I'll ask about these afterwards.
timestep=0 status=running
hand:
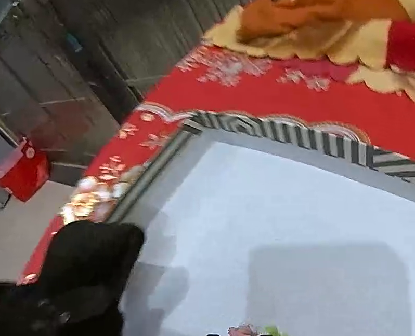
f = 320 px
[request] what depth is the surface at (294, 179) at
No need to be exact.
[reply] The depth is 22 cm.
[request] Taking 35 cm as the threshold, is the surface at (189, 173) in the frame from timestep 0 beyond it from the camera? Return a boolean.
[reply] False
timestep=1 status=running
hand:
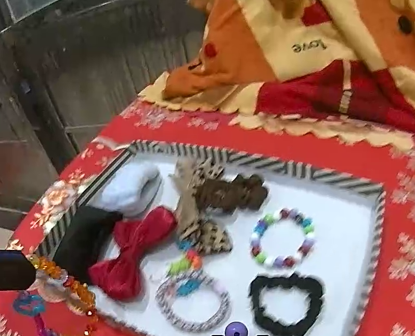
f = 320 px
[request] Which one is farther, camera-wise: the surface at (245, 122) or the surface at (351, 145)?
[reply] My answer is the surface at (245, 122).
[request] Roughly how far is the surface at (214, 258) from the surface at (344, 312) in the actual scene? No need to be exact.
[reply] Just about 13 cm.
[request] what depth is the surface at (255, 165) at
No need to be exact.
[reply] 37 cm.
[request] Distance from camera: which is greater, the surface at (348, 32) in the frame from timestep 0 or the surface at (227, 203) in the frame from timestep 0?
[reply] I'd go with the surface at (348, 32) in the frame from timestep 0.
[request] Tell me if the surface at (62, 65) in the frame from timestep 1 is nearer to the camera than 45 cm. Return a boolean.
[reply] False
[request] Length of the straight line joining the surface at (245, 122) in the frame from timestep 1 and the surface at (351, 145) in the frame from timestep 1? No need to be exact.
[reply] The distance is about 16 cm.
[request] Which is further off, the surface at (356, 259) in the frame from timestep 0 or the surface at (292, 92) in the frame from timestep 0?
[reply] The surface at (292, 92) in the frame from timestep 0 is the more distant one.
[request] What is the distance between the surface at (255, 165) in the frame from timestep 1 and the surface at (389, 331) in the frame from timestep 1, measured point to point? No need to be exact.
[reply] Around 23 cm, point to point.
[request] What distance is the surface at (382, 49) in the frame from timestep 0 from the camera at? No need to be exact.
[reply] Its depth is about 27 cm.
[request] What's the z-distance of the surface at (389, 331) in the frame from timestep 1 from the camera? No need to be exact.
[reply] Roughly 21 cm from the viewpoint.
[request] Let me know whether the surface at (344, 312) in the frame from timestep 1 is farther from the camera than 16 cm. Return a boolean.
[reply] True
